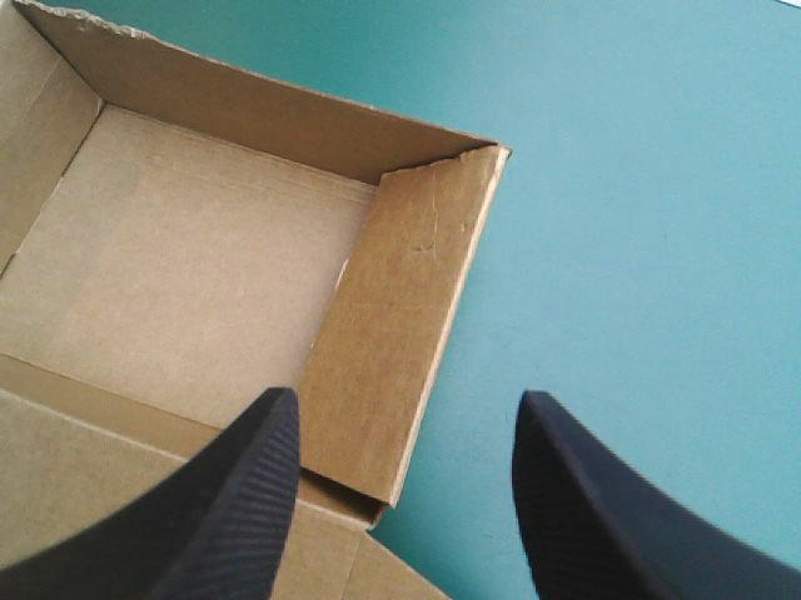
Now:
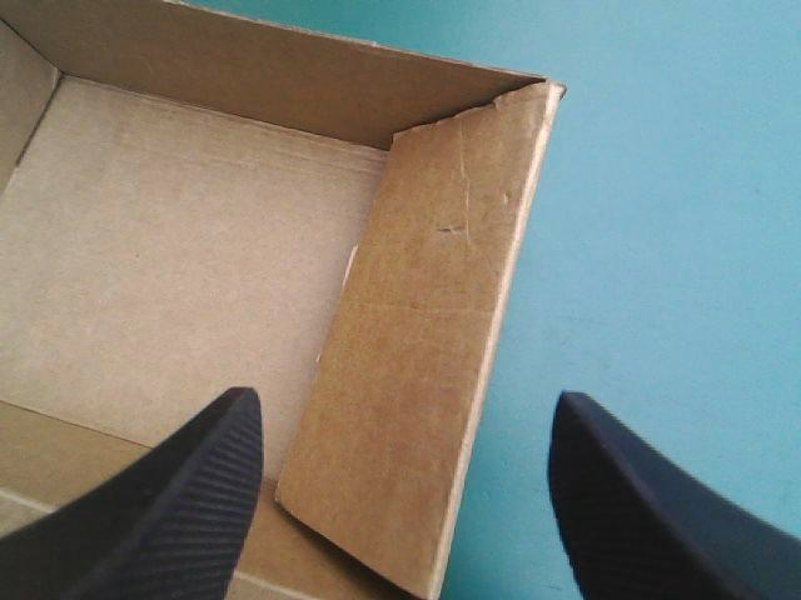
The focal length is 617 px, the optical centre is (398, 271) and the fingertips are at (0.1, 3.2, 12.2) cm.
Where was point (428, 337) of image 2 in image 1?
[400, 326]
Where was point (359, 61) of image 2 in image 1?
[359, 119]
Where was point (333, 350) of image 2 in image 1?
[325, 338]
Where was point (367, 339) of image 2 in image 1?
[353, 329]
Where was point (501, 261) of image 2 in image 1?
[457, 272]
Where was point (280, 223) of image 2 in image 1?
[283, 237]
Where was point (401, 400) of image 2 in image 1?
[377, 371]
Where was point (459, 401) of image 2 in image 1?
[420, 369]
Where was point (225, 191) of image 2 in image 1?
[238, 209]
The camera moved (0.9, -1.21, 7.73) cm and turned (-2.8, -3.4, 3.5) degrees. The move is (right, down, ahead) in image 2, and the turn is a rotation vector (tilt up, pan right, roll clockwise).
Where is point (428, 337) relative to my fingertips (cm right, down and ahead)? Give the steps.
Match in image 1: (400, 326)
Lens distortion: small
Corrected for the turn = (400, 326) rotated by (2.8, 3.4, -3.5) degrees = (439, 294)
Disparity in y = 294 - 337 = -43 px
Pixels from centre = 294 - 271 = 23 px
Depth = (focal length * move down - pixels from centre * move ahead) / disparity = (617 * (-1.21) - 23 * 7.73) / (-43) = (-746.57 - 177.79) / (-43) = -924.36 / (-43) = 21.5 cm
Right of the camera = (x - centre x) * depth / focal length = (428 - 398) * 21.5 / 617 = 1.0 cm
Down from the camera = (y - centre y) * depth / focal length = (337 - 271) * 21.5 / 617 = 2.3 cm
Offset = (right, down, depth) - fingertips = (1.0, 2.3, 21.5) - (0.1, 3.2, 12.2) = (0.9, -0.9, 9.3) cm
Between the fingers? no
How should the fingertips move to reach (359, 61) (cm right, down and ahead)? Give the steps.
Match in image 1: (359, 119)
Lens distortion: small
Corrected for the turn = (359, 119) rotated by (2.8, 3.4, -3.5) degrees = (385, 89)
Disparity in y = 89 - 61 = 28 px
Pixels from centre = 89 - 271 = -182 px
Depth = (focal length * move down - pixels from centre * move ahead) / disparity = (617 * (-1.21) - (-182) * 7.73) / 28 = (-746.57 - (-1406.86)) / 28 = 660.29 / 28 = 23.6 cm
Right of the camera = (x - centre x) * depth / focal length = (359 - 398) * 23.6 / 617 = -1.5 cm
Down from the camera = (y - centre y) * depth / focal length = (61 - 271) * 23.6 / 617 = -8.0 cm
Offset = (right, down, depth) - fingertips = (-1.5, -8.0, 23.6) - (0.1, 3.2, 12.2) = (-1.6, -11.2, 11.4) cm
Between the fingers? no
